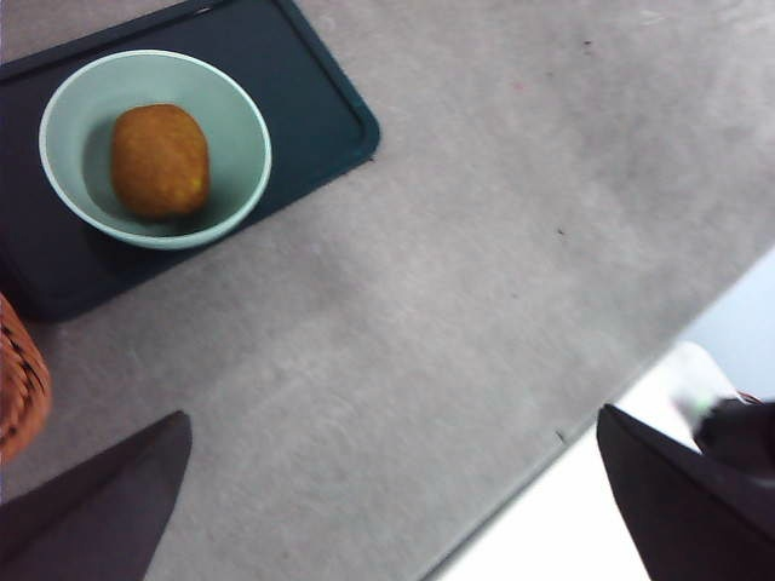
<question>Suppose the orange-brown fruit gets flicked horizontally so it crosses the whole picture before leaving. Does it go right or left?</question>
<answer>right</answer>
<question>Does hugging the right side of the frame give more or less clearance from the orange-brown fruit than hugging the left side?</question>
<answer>more</answer>
